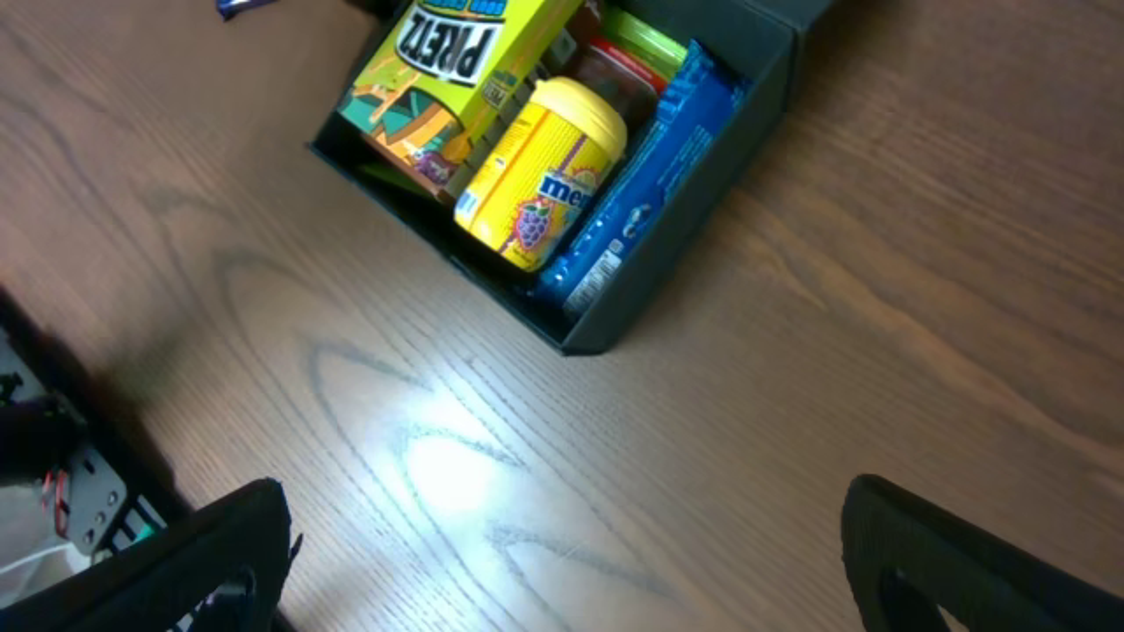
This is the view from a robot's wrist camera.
Question: From the camera's view, which side of the yellow-green Pretz packet seen at <462, 50> should you push, left or right, to slide it away from the blue packet seen at <705, 95>?
Answer: right

Question: If the blue packet seen at <705, 95> is to end up where the yellow-green Pretz packet seen at <462, 50> is now, must it go left or right in the camera view?
Answer: left

